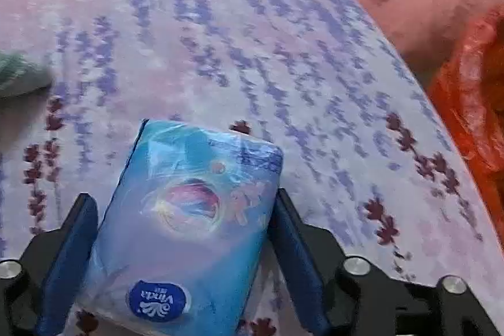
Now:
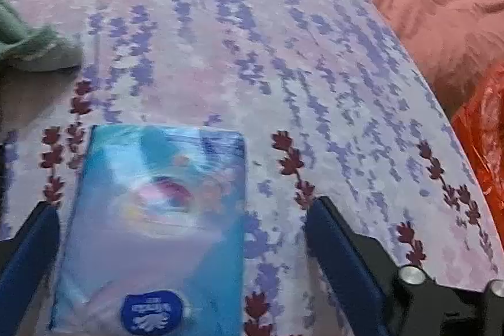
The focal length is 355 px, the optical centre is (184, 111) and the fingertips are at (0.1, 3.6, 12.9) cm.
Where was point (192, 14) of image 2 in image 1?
[150, 17]
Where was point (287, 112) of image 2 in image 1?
[245, 101]
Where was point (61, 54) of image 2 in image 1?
[30, 78]
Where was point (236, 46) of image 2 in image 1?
[194, 43]
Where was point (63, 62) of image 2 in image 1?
[34, 84]
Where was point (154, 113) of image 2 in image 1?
[119, 120]
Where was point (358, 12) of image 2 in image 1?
out of view
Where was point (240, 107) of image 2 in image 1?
[199, 103]
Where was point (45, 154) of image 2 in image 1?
[27, 171]
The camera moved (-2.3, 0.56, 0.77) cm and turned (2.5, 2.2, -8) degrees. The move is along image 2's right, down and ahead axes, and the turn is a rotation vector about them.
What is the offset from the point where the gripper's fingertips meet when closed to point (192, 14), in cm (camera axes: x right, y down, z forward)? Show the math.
In image 1: (150, 17)
Lens distortion: small
Corrected for the turn = (150, 17) rotated by (-2.5, -2.2, 8) degrees = (149, 28)
Parallax in x = 149 - 192 = -43 px
Pixels from centre = 149 - 184 = -35 px
Depth = (focal length * move right - pixels from centre * move ahead) / parallax = (355 * (-2.3) - (-35) * 0.77) / (-43) = (-816.5 - (-26.95)) / (-43) = -789.55 / (-43) = 18.4 cm
Right of the camera = (x - centre x) * depth / focal length = (192 - 184) * 18.4 / 355 = 0.4 cm
Down from the camera = (y - centre y) * depth / focal length = (14 - 111) * 18.4 / 355 = -5.0 cm
From the fingertips = (right, down, depth) - fingertips = (0.4, -5.0, 18.4) - (0.1, 3.6, 12.9) = (0.3, -8.6, 5.5) cm
Is that point where the fingertips would close? no
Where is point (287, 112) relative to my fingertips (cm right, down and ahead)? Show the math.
In image 1: (245, 101)
Lens distortion: small
Corrected for the turn = (245, 101) rotated by (-2.5, -2.2, 8) degrees = (231, 124)
Parallax in x = 231 - 287 = -56 px
Pixels from centre = 231 - 184 = 47 px
Depth = (focal length * move right - pixels from centre * move ahead) / parallax = (355 * (-2.3) - 47 * 0.77) / (-56) = (-816.5 - 36.19) / (-56) = -852.69 / (-56) = 15.2 cm
Right of the camera = (x - centre x) * depth / focal length = (287 - 184) * 15.2 / 355 = 4.4 cm
Down from the camera = (y - centre y) * depth / focal length = (112 - 111) * 15.2 / 355 = 0.0 cm
From the fingertips = (right, down, depth) - fingertips = (4.4, 0.0, 15.2) - (0.1, 3.6, 12.9) = (4.3, -3.6, 2.3) cm
Is that point where the fingertips would close? no
